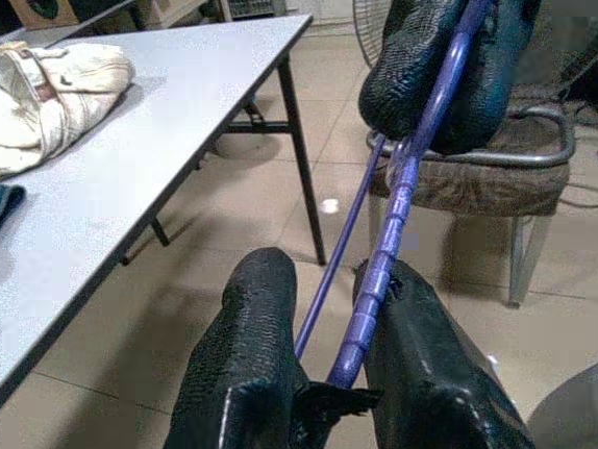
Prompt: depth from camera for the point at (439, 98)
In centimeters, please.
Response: About 10.1 centimeters

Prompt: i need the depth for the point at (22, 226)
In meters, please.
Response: About 0.469 meters

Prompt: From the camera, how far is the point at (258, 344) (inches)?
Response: About 2.5 inches

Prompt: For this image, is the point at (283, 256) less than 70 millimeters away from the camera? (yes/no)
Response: No

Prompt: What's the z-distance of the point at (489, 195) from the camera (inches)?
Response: About 34.0 inches

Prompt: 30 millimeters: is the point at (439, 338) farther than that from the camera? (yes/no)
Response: Yes

